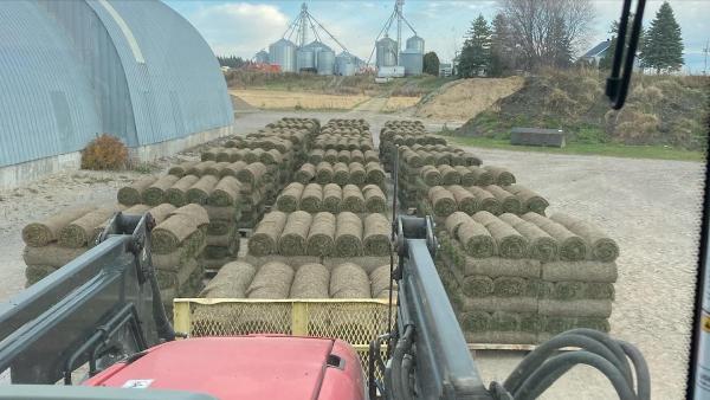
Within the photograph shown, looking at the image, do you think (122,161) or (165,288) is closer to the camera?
(165,288)

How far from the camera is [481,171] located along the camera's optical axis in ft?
46.6

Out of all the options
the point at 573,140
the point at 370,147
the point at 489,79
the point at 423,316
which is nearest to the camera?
the point at 423,316

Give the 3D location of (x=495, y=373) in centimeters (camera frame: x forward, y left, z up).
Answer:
(793, -181, -223)

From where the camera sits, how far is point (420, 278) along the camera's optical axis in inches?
141

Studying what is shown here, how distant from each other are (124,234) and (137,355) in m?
1.30

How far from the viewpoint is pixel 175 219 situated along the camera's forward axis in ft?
30.4

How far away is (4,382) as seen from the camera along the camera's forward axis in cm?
293

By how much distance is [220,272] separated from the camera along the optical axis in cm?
734

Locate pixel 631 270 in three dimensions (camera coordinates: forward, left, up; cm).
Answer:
(1234, -554, -141)

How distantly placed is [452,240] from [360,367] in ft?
18.6

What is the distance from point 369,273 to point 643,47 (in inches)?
242

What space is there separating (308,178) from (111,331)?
426 inches

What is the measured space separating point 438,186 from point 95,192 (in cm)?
1215

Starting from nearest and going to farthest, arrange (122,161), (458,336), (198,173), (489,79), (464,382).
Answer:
(464,382)
(458,336)
(198,173)
(122,161)
(489,79)

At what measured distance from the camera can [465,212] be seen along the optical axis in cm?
1142

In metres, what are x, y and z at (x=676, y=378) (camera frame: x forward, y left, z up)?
(7.46, -3.89, -2.16)

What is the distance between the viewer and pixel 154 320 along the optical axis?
4828 mm

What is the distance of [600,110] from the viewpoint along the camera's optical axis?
44.1 metres

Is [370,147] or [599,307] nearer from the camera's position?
[599,307]

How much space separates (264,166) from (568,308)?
28.6 ft

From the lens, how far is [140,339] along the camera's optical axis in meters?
4.47

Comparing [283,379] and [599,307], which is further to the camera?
[599,307]
